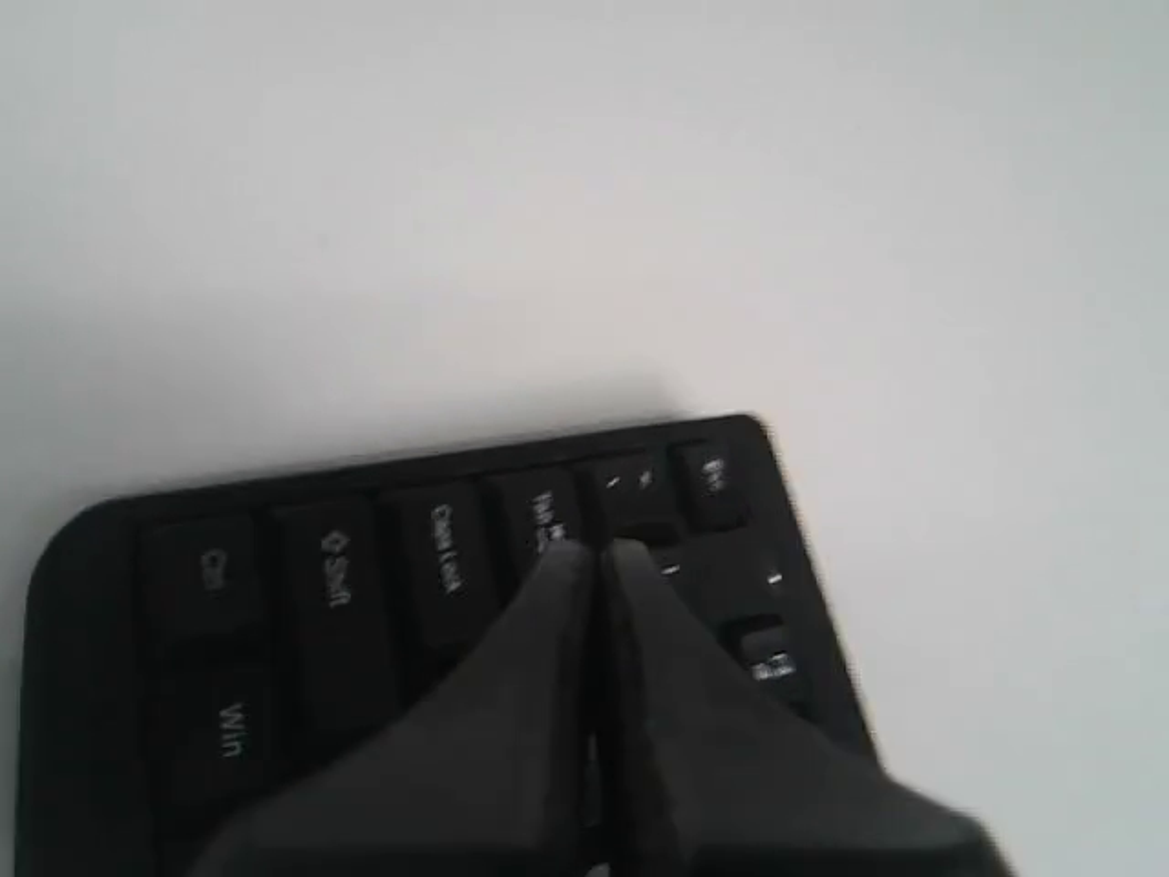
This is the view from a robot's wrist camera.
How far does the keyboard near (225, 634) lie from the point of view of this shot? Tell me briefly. Maybe 14.3 cm.
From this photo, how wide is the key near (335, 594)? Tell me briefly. Something like 1.5 cm.
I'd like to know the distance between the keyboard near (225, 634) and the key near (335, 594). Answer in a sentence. It comes to 1.7 cm.
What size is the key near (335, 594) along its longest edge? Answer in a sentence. I'd put the key near (335, 594) at 3.8 cm.
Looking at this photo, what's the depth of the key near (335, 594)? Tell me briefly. 14.9 cm or so.
